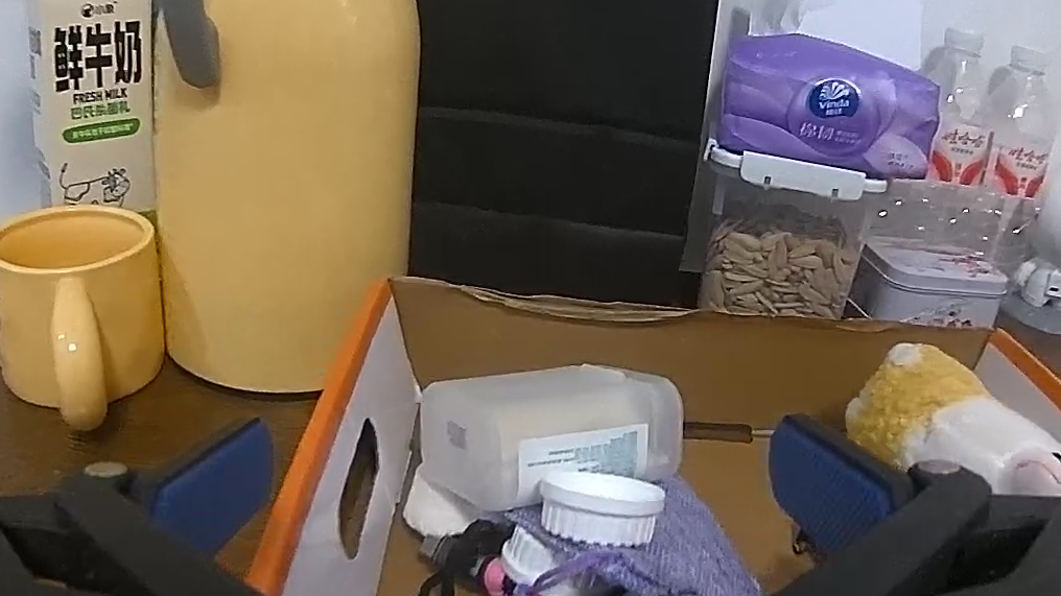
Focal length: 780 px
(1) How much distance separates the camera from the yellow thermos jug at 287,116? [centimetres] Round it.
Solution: The range from the camera to the yellow thermos jug at 287,116 is 34 centimetres.
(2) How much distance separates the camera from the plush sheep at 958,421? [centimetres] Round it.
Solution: The range from the camera to the plush sheep at 958,421 is 27 centimetres.
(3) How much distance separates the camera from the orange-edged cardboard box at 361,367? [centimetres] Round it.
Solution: The range from the camera to the orange-edged cardboard box at 361,367 is 29 centimetres.
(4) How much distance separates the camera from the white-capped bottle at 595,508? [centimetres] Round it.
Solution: The range from the camera to the white-capped bottle at 595,508 is 23 centimetres.
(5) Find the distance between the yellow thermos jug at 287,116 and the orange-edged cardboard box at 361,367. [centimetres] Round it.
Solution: The yellow thermos jug at 287,116 and the orange-edged cardboard box at 361,367 sit about 12 centimetres from each other.
